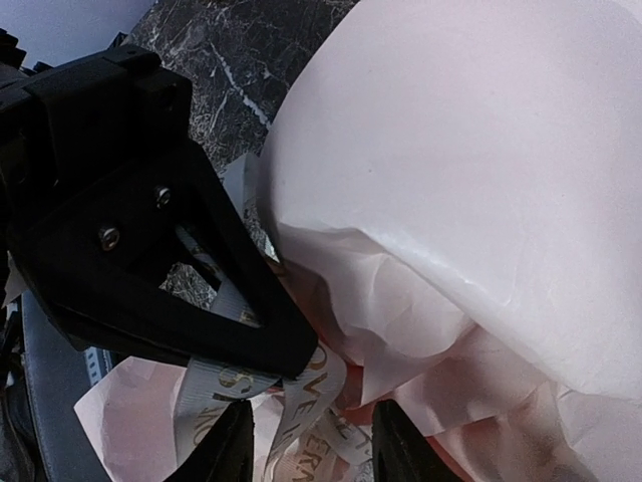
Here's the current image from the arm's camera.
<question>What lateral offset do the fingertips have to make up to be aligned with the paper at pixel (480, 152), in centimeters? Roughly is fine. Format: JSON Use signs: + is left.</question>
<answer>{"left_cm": -3}</answer>
